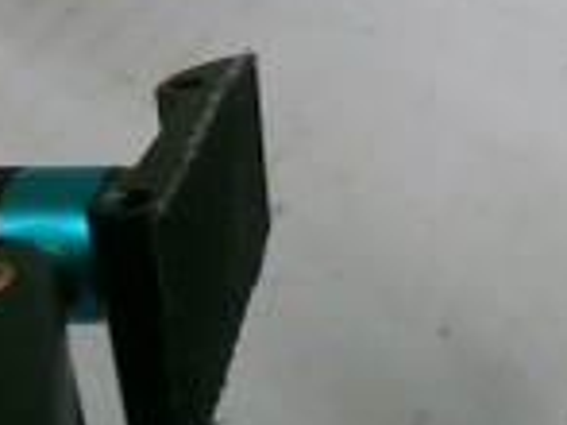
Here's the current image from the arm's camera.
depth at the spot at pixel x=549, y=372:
5.9 inches.
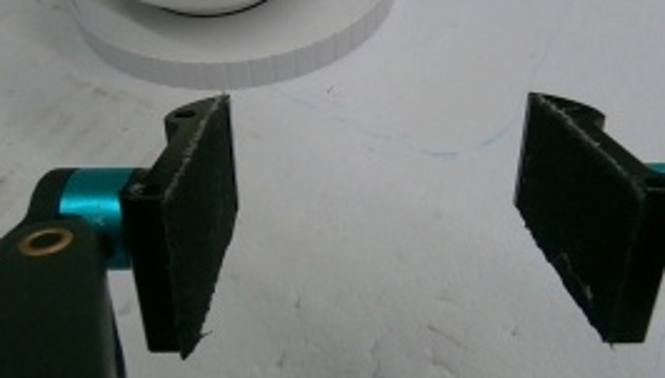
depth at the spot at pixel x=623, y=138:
8.6 inches.
